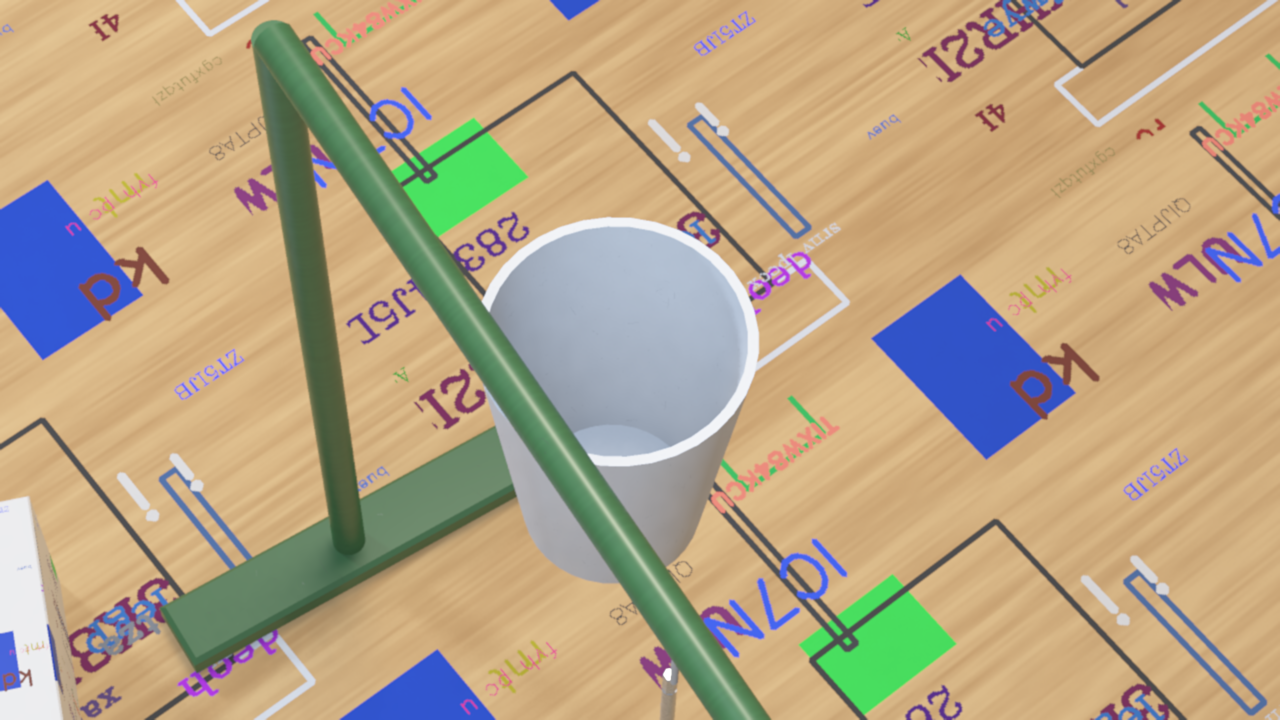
| farther object (the cup at pixel [626, 374] | the surface at [228, 382]) | the surface at [228, 382] |
| which nearer the surface at [407, 3] or the surface at [330, 425] | the surface at [330, 425] |
| range delta the surface at [612, 181] minus the surface at [14, 581] | 18.7 centimeters |
| depth at the surface at [38, 668] | 113.1 centimeters |
